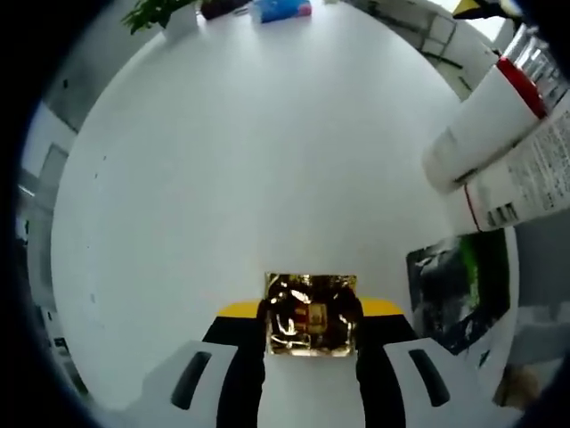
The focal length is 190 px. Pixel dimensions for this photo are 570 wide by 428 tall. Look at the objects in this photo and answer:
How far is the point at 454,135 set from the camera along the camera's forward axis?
9.3cm

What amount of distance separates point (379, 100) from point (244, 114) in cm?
14.4

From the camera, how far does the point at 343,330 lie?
102 mm

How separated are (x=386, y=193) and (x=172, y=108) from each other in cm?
27.9

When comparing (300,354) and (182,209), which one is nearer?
(300,354)

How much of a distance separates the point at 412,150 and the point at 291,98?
0.13 m

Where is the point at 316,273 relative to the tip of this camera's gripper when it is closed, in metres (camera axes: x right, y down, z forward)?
(0.012, -0.013, 0.003)

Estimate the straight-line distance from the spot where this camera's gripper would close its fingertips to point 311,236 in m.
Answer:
0.04

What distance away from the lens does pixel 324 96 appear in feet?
0.54

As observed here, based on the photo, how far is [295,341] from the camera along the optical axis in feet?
0.34

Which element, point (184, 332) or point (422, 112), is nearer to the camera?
point (184, 332)

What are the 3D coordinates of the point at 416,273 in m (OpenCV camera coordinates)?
(0.087, 0.041, 0.123)

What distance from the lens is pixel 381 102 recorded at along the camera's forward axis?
0.533 feet

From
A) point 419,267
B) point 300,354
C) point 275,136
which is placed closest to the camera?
point 300,354

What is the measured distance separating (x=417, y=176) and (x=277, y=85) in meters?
0.17

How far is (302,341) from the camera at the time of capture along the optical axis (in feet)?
0.34

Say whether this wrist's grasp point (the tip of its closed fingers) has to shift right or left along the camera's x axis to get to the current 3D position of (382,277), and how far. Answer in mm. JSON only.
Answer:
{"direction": "right", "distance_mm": 60}

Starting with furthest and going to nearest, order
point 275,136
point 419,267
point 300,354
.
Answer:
1. point 275,136
2. point 419,267
3. point 300,354

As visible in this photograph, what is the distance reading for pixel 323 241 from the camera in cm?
13.3

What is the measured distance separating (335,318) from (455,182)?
145mm

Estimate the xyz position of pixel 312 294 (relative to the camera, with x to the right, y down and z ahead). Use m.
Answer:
(0.005, 0.047, 0.112)

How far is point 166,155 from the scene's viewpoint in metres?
0.16

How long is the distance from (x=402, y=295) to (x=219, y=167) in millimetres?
183

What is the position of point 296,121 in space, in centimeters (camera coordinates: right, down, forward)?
(-0.7, -9.0, 15.7)

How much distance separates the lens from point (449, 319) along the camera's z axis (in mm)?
110

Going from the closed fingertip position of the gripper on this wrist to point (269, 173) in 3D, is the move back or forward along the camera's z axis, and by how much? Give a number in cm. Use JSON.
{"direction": "forward", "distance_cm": 2.1}

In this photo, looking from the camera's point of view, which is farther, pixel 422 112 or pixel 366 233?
pixel 422 112
